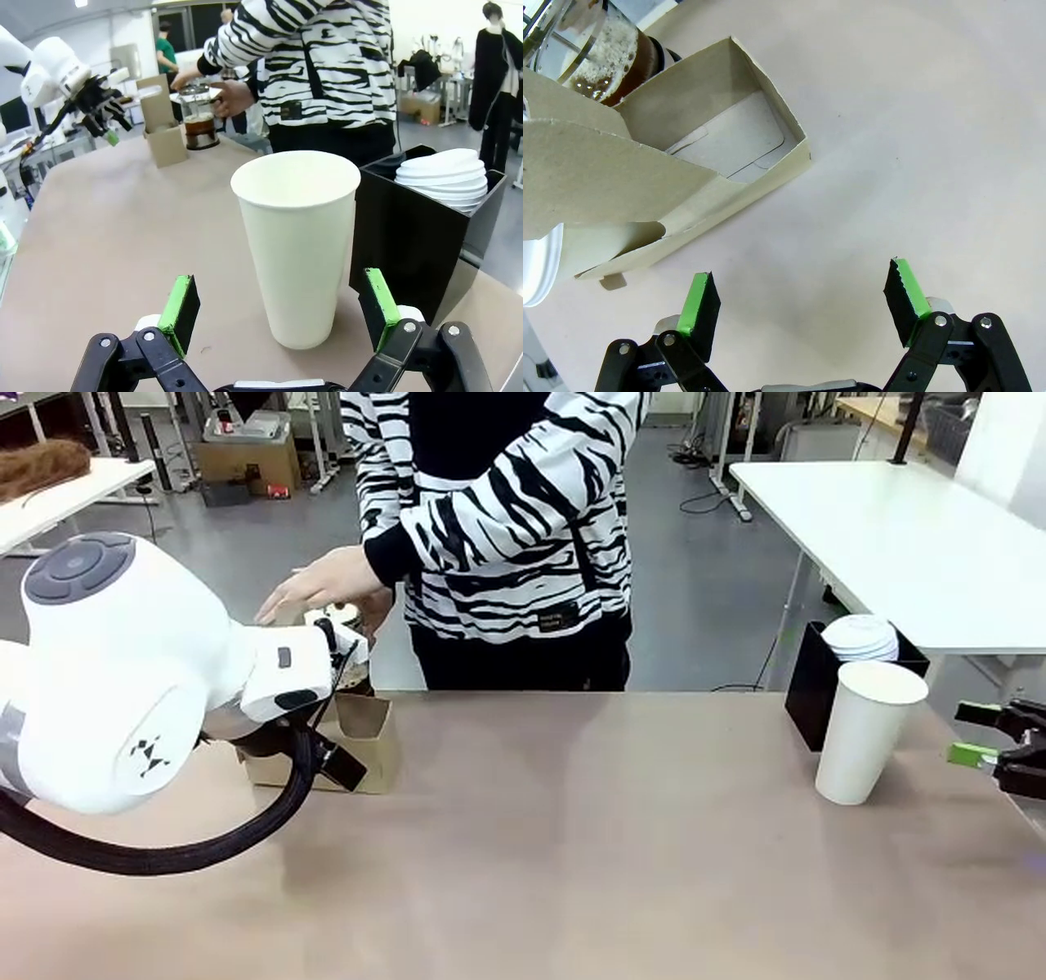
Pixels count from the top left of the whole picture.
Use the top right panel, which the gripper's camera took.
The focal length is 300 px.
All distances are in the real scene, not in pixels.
(1) Distance, the spot at pixel (x=982, y=12) to the spot at pixel (x=872, y=368)? Roughly is fine.
Solution: 37 cm
(2) The spot at pixel (x=942, y=125) is how far from the camera? Roughly is fine.
Solution: 22 cm
(3) distance from camera to the spot at pixel (x=774, y=176)? Roughly is fine.
Solution: 19 cm
(4) What's the range from the camera to the spot at pixel (x=982, y=12)? Roughly is fine.
Solution: 22 cm
(5) What depth does the camera see the spot at pixel (x=872, y=368) at? Roughly is fine.
Solution: 22 cm
